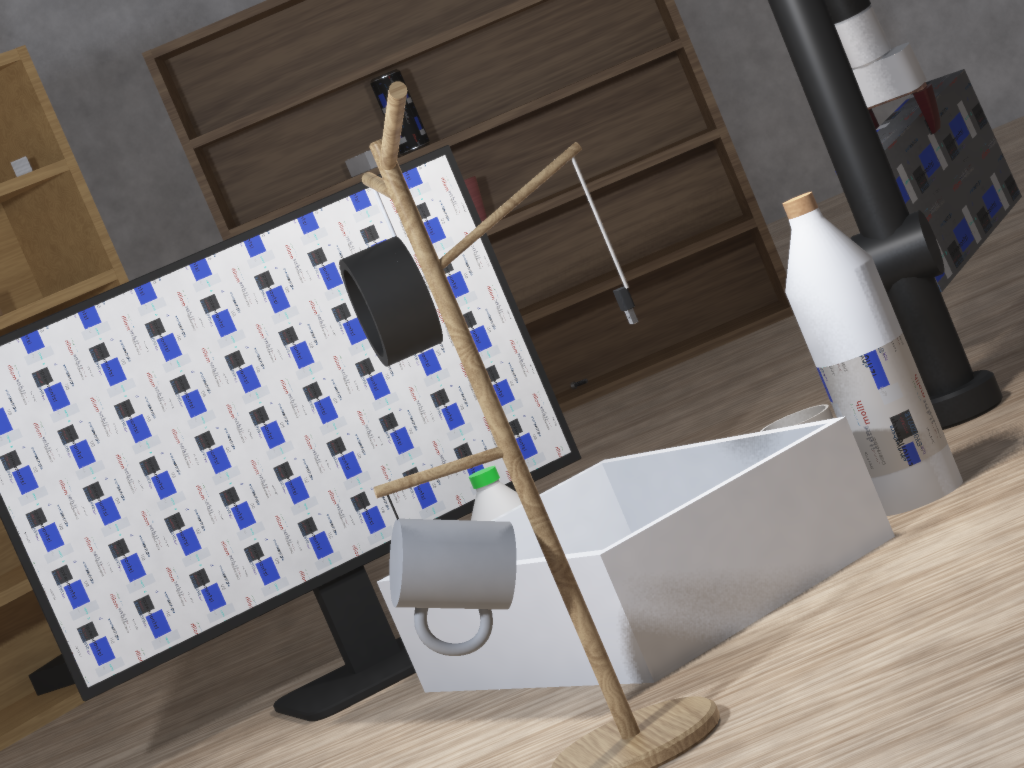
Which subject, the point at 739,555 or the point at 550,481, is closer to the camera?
the point at 739,555

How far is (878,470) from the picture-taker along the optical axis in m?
2.385

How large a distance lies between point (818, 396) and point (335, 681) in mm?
859

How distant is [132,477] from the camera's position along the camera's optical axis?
257.9 centimetres

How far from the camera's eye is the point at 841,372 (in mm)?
2373

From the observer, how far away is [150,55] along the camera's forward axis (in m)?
4.043

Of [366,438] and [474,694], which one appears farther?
[366,438]

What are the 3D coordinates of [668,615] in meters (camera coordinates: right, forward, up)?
(0.134, 2.165, -0.199)

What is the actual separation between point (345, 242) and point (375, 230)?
36mm

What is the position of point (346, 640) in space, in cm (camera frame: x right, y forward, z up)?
(-17.5, 266.3, -27.1)

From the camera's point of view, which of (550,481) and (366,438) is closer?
(366,438)

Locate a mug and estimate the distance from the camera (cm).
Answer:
(452, 573), 189.3 cm

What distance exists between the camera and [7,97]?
3.470m

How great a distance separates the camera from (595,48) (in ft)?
13.812

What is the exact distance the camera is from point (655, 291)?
167.48 inches

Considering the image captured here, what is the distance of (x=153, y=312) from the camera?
259.5 cm

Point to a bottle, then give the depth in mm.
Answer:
(866,362), 2362 mm

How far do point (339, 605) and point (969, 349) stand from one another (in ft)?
2.989

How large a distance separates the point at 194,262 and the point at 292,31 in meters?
1.647
